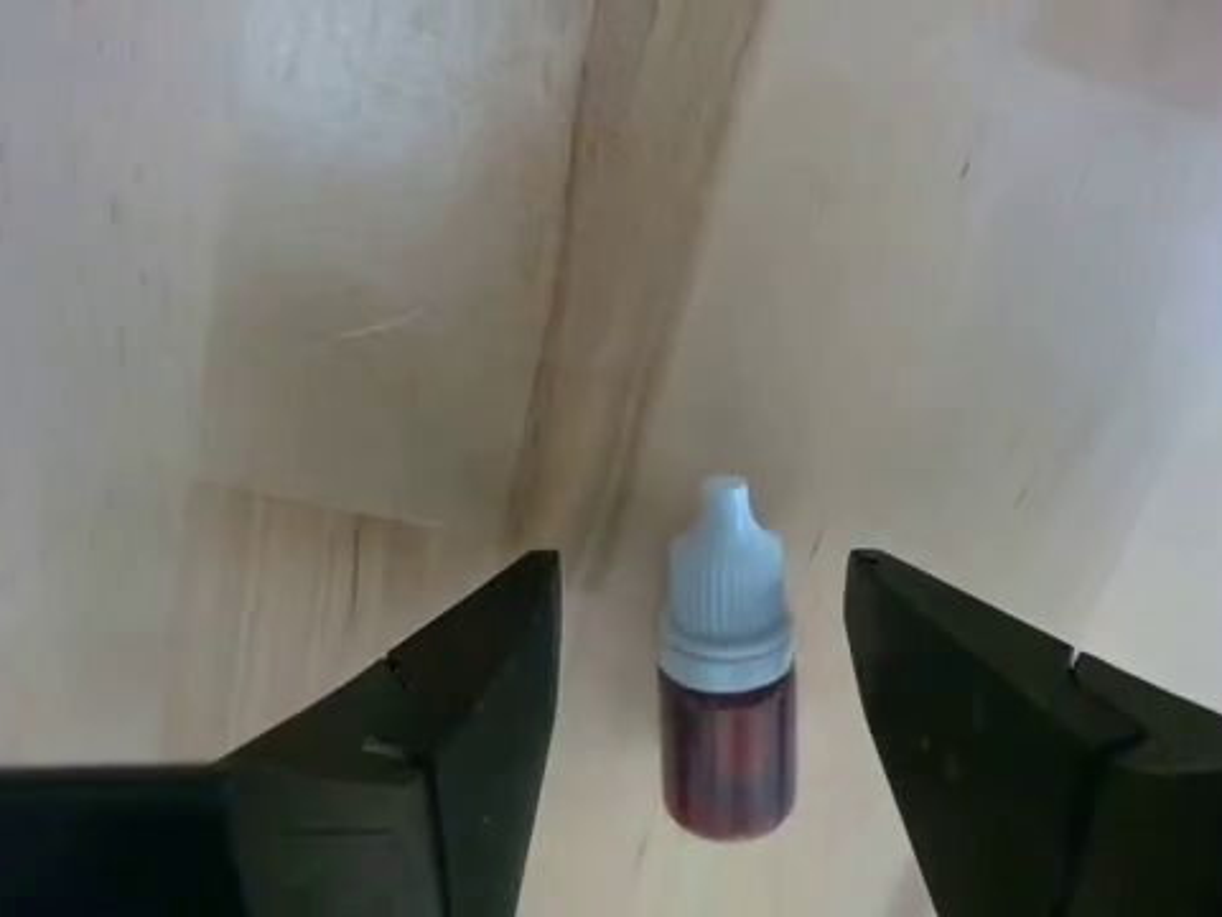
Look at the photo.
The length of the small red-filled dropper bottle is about 0.05 metres.
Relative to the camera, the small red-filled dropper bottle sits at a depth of 0.10 metres.
